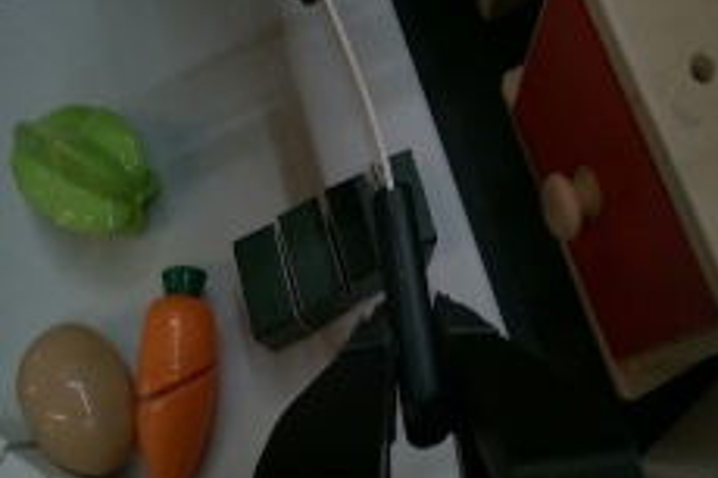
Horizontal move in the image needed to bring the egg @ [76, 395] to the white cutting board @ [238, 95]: right.
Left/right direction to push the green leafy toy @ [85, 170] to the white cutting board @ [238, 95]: right.
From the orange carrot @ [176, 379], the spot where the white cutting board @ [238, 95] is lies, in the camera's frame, 1 cm right, 12 cm up and 6 cm forward.
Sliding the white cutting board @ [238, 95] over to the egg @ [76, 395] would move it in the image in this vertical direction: down.
